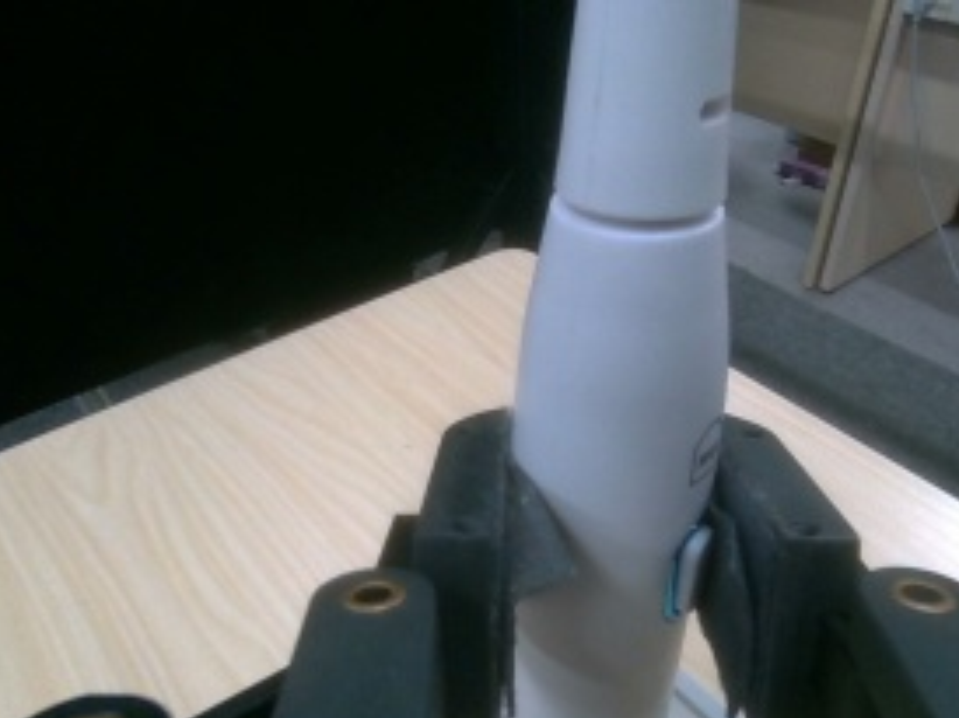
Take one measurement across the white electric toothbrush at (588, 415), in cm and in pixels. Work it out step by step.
Real size ~ 2.3 cm
Endpoints: (514, 406), (716, 431)
Size in pixels = sqrt((716 - 514)**2 + (431 - 406)**2) = 204 px
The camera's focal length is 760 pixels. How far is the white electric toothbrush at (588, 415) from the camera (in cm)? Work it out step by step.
Distance = focal length * real size / size in pixels = 760 * 2.3 / 204 = 8.6 cm
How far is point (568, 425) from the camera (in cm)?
8.5
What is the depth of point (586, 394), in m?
0.082
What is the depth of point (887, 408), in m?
1.456
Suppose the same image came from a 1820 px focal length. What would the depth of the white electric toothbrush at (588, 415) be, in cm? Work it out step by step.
Distance = focal length * real size / size in pixels = 1820 * 2.3 / 204 = 20.5 cm
